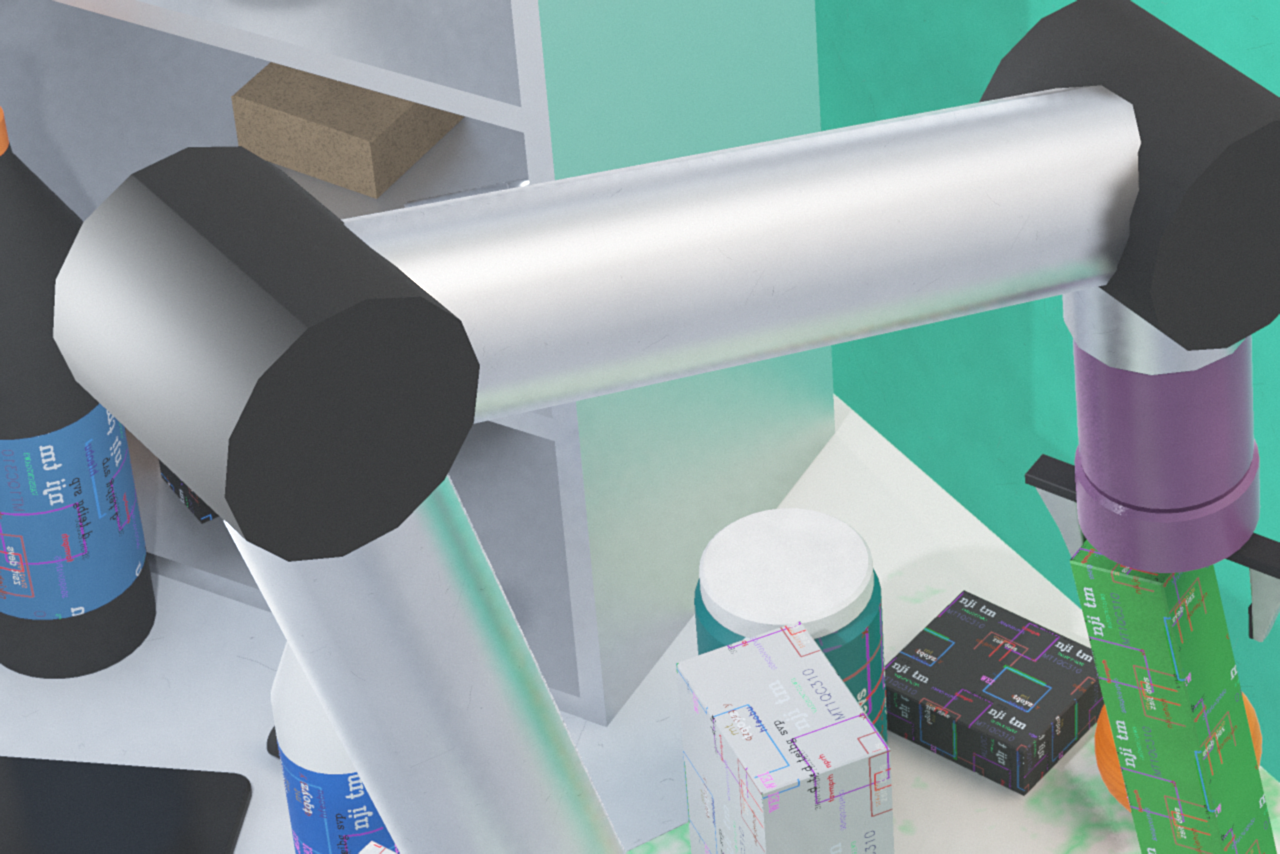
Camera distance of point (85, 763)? 7.2 ft
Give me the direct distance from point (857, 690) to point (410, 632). 1.8 ft
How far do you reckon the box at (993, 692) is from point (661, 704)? 0.5 ft
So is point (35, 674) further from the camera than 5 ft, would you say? Yes
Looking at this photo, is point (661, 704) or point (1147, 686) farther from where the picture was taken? Point (661, 704)
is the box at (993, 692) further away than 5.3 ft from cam Yes
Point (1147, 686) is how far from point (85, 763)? 1.8 ft
